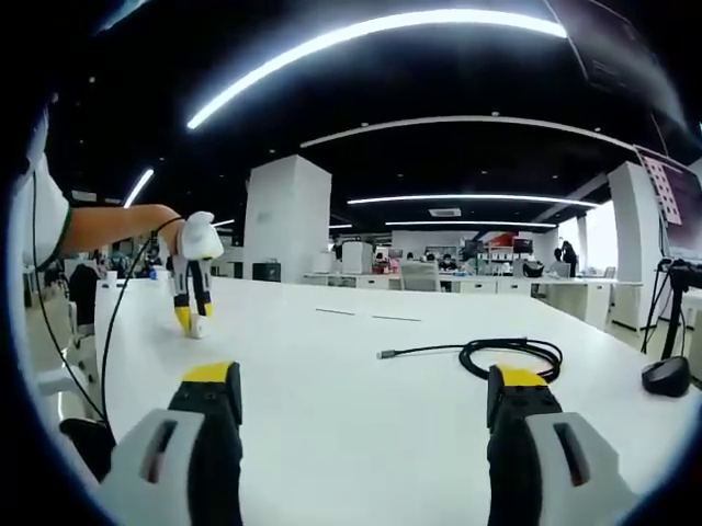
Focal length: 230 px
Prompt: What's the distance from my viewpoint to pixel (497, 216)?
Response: 5.21 metres

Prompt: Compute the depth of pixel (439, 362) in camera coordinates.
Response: 0.29 metres

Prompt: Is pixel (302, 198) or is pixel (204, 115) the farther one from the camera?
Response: Pixel (302, 198)

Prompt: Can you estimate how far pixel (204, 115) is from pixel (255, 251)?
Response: 2.28 metres

